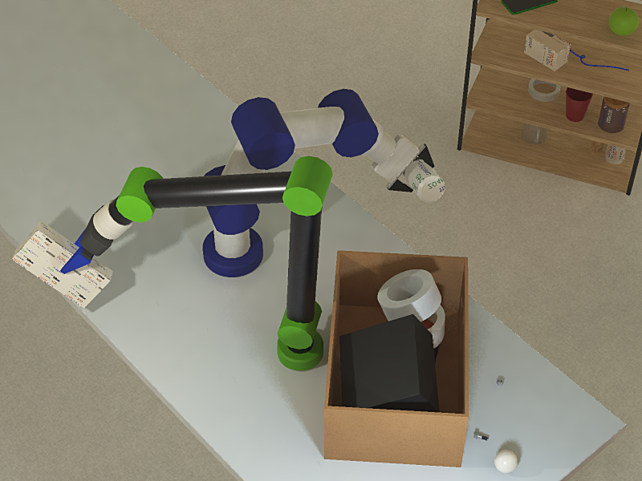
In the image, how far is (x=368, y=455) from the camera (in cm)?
247.7

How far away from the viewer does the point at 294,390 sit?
2602mm

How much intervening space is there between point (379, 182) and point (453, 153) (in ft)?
0.908

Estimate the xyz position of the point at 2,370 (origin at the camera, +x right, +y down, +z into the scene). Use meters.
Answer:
(-0.897, 0.368, 3.703)

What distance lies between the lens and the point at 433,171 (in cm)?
284.2

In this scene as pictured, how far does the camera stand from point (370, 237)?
2.870 m

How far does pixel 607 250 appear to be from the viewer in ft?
13.115

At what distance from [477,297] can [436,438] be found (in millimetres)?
1496

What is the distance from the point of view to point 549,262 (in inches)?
156.14

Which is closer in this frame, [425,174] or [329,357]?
[329,357]

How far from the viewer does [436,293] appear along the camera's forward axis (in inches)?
99.63

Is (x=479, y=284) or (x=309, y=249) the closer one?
(x=309, y=249)

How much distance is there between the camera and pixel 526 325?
3808 millimetres

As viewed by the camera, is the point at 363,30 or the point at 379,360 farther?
the point at 363,30

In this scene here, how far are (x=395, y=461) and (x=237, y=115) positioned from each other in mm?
742

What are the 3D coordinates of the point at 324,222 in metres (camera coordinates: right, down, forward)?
(0.008, -0.040, 2.900)

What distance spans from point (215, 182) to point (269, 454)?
0.542 m
